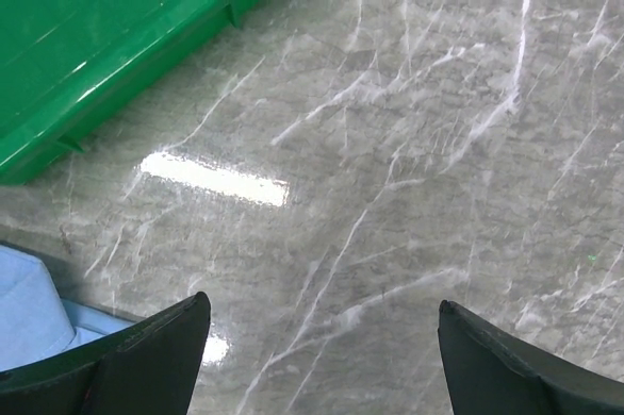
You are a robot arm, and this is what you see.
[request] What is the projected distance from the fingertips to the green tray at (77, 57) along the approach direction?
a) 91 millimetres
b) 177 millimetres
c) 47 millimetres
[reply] b
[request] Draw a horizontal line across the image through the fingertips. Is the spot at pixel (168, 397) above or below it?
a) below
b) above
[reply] a
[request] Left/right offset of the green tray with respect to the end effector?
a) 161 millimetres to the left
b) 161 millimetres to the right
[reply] a
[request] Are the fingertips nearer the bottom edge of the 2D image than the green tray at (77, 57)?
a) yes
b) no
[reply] a
